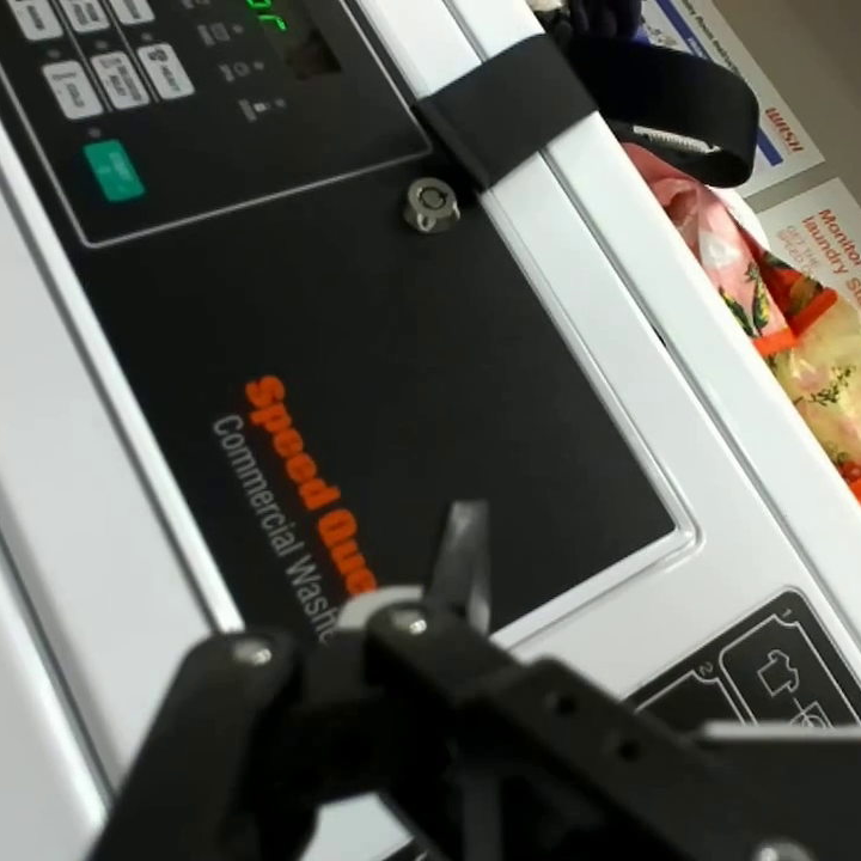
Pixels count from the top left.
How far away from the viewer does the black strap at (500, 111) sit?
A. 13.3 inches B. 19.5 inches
A
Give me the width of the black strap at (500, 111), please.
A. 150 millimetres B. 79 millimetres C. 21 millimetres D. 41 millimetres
D
